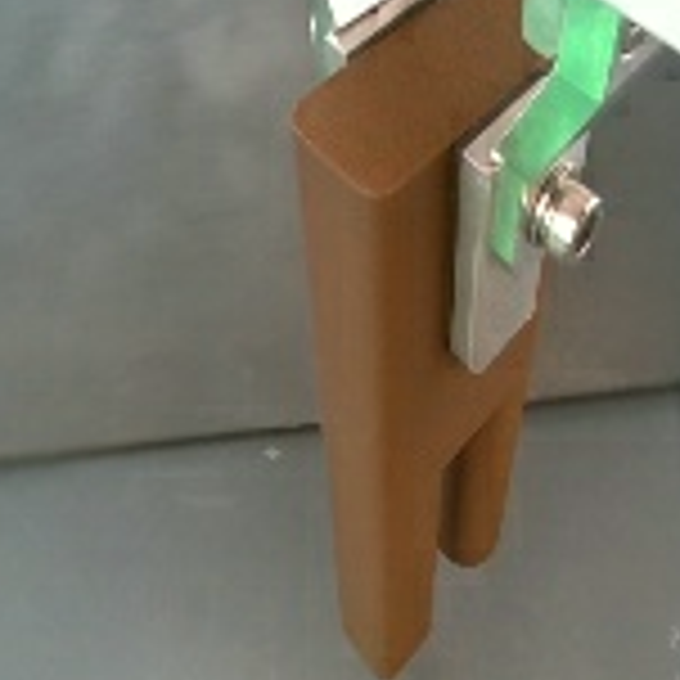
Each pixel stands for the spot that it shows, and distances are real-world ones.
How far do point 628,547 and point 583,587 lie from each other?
1.26 inches

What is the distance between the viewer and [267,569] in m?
0.349

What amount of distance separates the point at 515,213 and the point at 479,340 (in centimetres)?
2.6

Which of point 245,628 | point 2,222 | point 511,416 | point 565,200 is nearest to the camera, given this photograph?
point 565,200

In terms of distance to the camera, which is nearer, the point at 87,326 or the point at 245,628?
the point at 245,628

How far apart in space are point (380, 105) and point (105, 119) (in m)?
0.262

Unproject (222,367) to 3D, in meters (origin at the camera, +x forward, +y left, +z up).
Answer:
(0.375, 0.061, -0.011)

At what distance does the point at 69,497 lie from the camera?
1.218 feet

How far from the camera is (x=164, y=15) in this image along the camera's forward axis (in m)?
0.354

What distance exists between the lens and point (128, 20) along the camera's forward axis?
1.158 ft

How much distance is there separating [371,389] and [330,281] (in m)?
0.019

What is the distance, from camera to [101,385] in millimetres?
372

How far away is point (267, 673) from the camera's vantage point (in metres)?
0.323

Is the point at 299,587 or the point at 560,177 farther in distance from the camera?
the point at 299,587

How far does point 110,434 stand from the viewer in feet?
1.233

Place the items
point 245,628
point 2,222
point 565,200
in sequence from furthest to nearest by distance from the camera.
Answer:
point 2,222
point 245,628
point 565,200

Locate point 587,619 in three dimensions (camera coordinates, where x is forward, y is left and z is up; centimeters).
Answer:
(33.2, -12.2, -10.3)

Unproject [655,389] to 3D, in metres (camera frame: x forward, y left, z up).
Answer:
(0.399, -0.186, -0.022)

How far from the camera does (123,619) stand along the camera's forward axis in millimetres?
338

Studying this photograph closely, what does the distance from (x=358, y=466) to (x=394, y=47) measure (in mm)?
70

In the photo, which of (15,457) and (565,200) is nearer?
(565,200)

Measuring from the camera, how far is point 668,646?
0.324 metres
